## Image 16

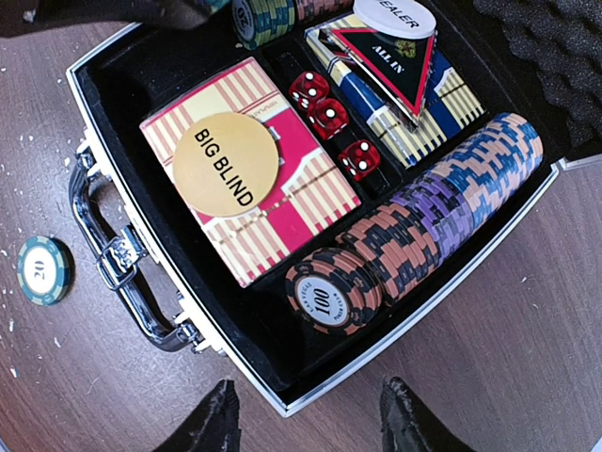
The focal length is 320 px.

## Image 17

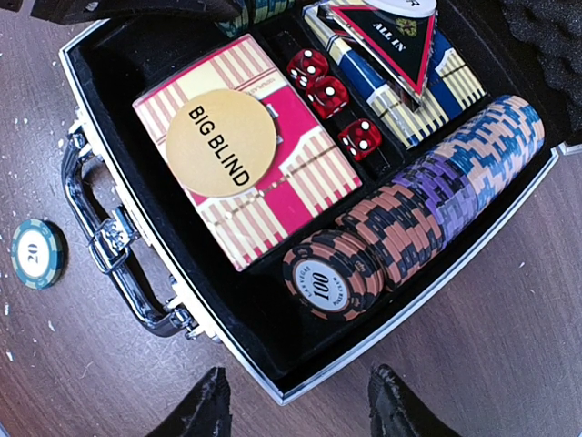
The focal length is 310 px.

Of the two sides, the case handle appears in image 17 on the left.
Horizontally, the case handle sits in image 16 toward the left.
